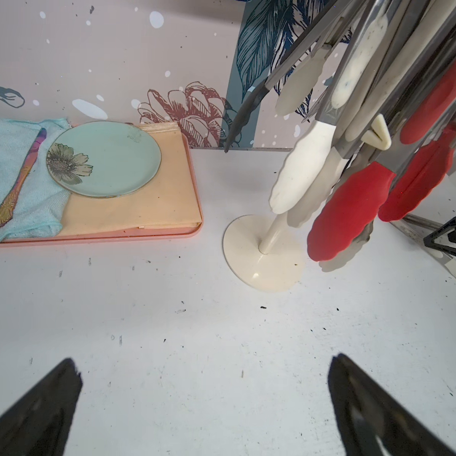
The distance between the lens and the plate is 48.2 cm.
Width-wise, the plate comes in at 19.7 cm.
